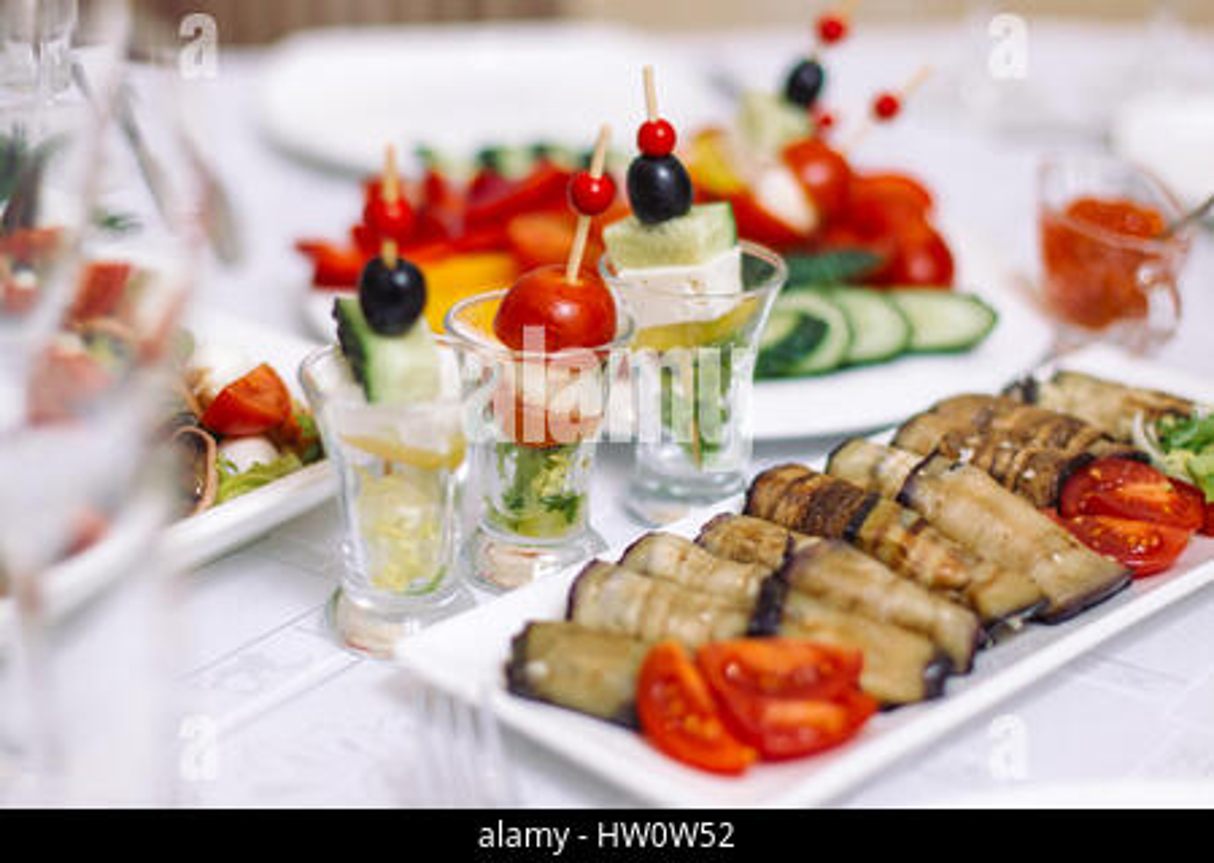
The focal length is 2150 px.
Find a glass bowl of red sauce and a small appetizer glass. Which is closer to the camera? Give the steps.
Glass bowl of red sauce: at (1110, 252), depth ~ 83.9 cm
Small appetizer glass: at (389, 500), depth ~ 60.8 cm
Comparison: 60.8 < 83.9
Closer: small appetizer glass
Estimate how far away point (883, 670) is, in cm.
58.0
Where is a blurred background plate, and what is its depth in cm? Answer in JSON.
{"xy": [870, 381], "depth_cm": 79.0}
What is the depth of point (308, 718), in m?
0.600
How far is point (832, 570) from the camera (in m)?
0.601
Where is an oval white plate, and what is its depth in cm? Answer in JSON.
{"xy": [465, 90], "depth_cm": 116.0}
